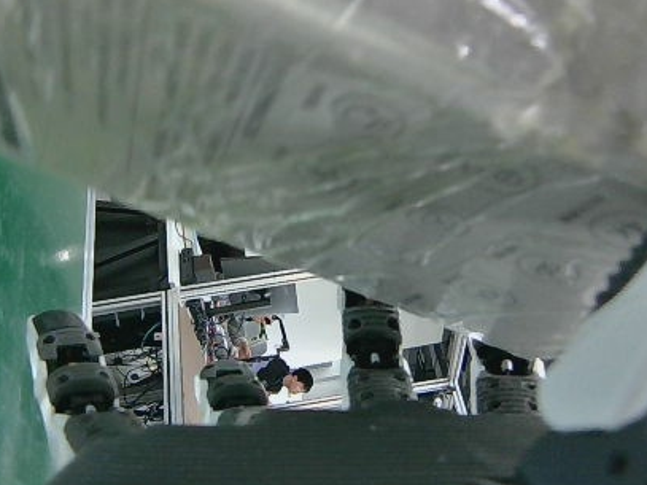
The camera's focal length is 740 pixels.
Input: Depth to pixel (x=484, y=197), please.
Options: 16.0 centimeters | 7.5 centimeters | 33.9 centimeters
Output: 16.0 centimeters
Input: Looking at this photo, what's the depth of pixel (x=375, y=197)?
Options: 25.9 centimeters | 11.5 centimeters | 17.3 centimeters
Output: 17.3 centimeters
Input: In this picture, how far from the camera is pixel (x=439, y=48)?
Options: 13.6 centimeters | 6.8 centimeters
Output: 13.6 centimeters
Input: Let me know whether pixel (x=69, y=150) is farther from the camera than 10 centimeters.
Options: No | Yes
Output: Yes
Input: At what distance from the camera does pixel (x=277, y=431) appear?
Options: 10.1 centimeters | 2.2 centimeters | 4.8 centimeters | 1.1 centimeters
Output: 10.1 centimeters
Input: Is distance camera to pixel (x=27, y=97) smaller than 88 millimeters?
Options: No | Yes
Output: No
